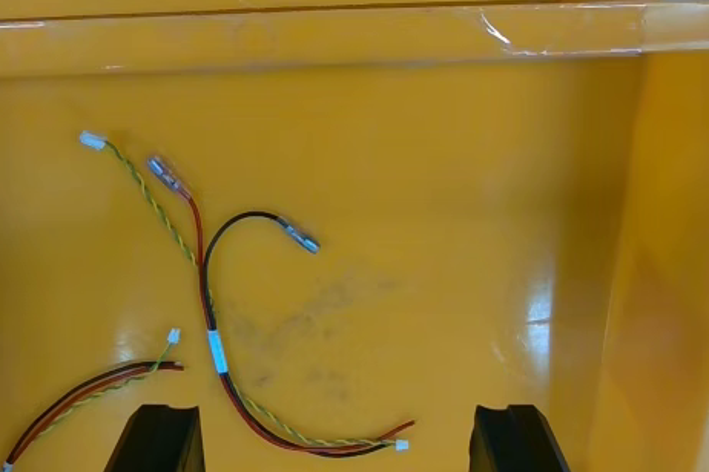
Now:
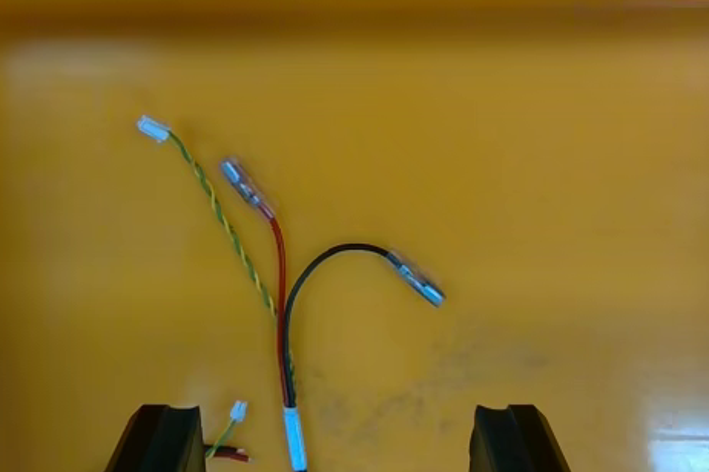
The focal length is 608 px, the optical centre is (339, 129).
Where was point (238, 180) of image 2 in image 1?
[162, 172]
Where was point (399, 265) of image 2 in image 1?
[286, 226]
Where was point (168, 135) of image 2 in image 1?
[104, 144]
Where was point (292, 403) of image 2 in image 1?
[213, 327]
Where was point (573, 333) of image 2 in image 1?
[412, 263]
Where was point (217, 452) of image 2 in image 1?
[159, 366]
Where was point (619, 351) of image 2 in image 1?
[444, 273]
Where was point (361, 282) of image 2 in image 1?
[259, 239]
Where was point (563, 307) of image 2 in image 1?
[405, 246]
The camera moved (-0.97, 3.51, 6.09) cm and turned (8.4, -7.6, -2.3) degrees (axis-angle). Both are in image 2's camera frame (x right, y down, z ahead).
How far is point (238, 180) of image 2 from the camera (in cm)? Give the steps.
Match in image 1: (162, 172)
Lens distortion: small
Corrected for the turn = (162, 172) rotated by (-8.4, 7.6, 2.3) degrees = (241, 255)
Shift in y = 255 - 180 = 75 px
Pixels from centre = 255 - 129 = 126 px
Depth = (focal length * move down - pixels from centre * move ahead) / shift = (608 * 3.51 - 126 * 6.09) / 75 = (2134.08 - 767.34) / 75 = 1366.74 / 75 = 18.2 cm
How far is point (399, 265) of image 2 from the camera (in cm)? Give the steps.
Match in image 1: (286, 226)
Lens distortion: small
Corrected for the turn = (286, 226) rotated by (-8.4, 7.6, 2.3) degrees = (361, 319)
Shift in y = 319 - 265 = 54 px
Pixels from centre = 319 - 129 = 190 px
Depth = (focal length * move down - pixels from centre * move ahead) / shift = (608 * 3.51 - 190 * 6.09) / 54 = (2134.08 - 1157.1) / 54 = 976.98 / 54 = 18.1 cm
